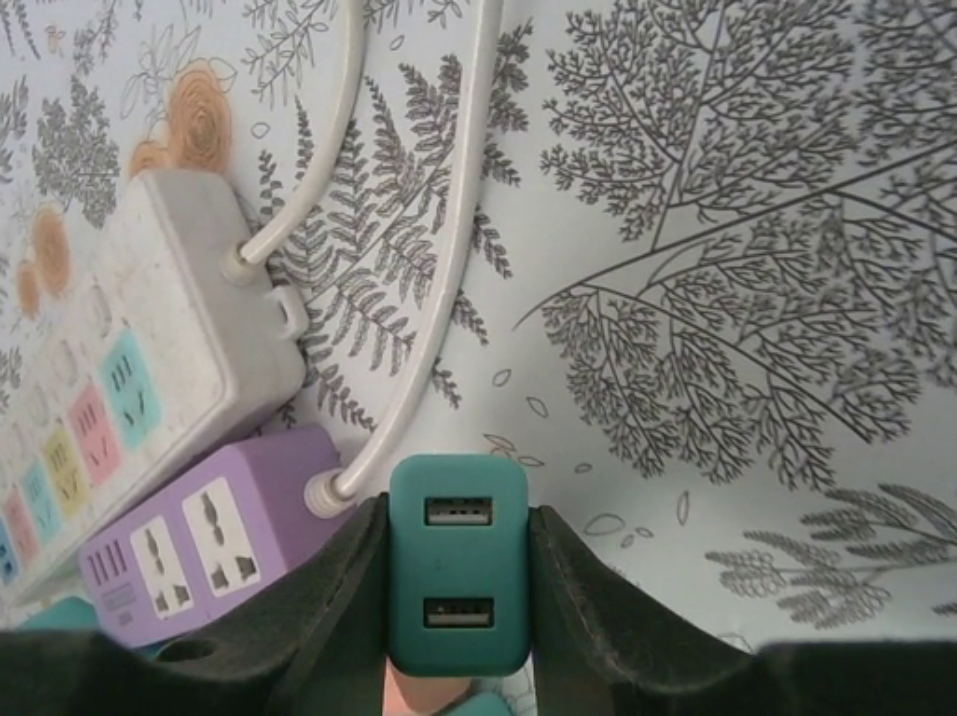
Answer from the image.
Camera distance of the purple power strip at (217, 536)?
Approx. 23.0 cm
